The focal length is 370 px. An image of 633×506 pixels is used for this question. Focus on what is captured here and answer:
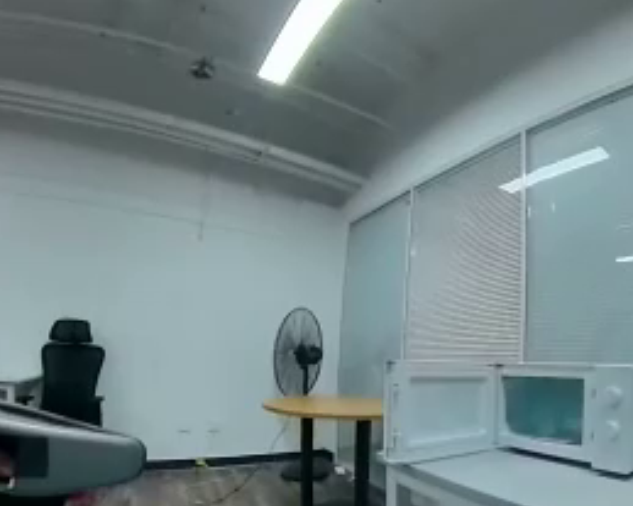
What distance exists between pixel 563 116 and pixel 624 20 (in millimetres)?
656

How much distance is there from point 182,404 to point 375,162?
9.031ft

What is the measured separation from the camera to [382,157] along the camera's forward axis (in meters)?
3.519

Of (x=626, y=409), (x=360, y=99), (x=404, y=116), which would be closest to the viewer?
(x=626, y=409)

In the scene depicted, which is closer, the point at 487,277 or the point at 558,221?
the point at 558,221

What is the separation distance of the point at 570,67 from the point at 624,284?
52.82 inches

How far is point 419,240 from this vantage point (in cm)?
267.5

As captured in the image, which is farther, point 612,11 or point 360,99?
point 360,99

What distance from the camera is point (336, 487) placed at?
2542 millimetres

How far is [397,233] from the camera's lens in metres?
2.990

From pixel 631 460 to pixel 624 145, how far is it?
4.864 ft

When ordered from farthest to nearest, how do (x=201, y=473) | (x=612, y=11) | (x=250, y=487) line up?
(x=201, y=473)
(x=250, y=487)
(x=612, y=11)

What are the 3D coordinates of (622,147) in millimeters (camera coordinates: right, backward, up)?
(1308, -1317, 576)

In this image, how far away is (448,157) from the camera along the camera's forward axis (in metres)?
2.565

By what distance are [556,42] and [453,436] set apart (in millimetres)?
2324

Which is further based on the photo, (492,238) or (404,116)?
(404,116)

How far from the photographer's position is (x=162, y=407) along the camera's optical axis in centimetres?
314.1

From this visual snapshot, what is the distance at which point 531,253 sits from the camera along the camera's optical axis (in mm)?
1674

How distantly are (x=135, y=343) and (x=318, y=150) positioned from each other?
241.2 cm

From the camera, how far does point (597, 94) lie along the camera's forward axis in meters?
1.489

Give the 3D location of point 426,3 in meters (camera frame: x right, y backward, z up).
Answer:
(0.651, -2.607, 1.910)

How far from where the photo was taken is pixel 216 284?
3554 millimetres

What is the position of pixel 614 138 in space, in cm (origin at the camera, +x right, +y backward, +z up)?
(130.0, -136.2, 63.2)
